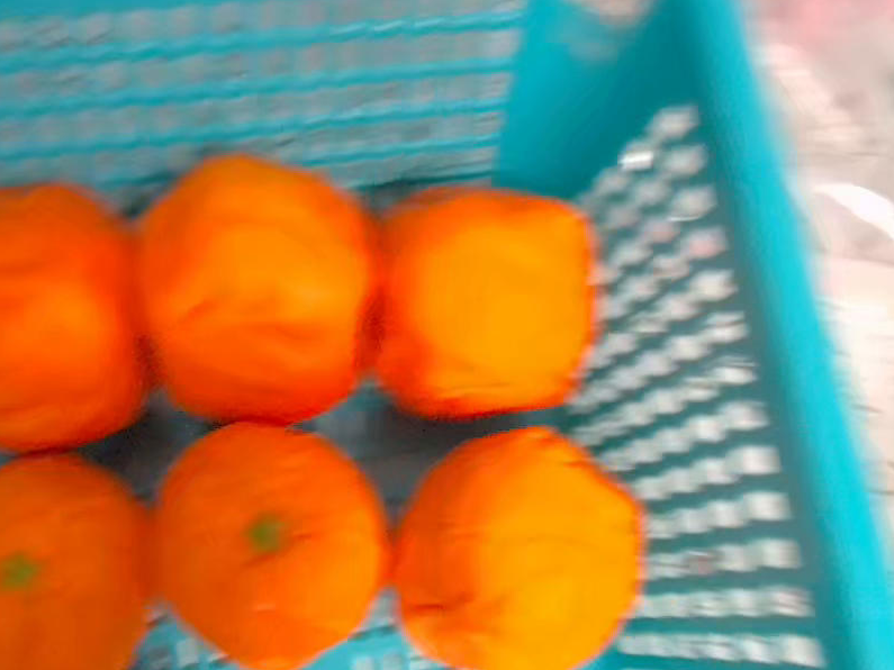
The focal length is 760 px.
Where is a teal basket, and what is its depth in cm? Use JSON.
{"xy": [393, 33], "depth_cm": 19.6}
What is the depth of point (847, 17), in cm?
31.7
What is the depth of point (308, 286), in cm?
19.5
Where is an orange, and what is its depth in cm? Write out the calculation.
Location: (273, 530)
Opposite edges: (173, 466), (364, 619)
Apparent span = sqrt((364 - 173)^2 + (619 - 466)^2) = 245 px
True span ≈ 6.3 cm
Distance = focal length * true span / apparent span = 760 * 6.3 / 245 = 19.5 cm
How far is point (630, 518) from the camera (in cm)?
20.6
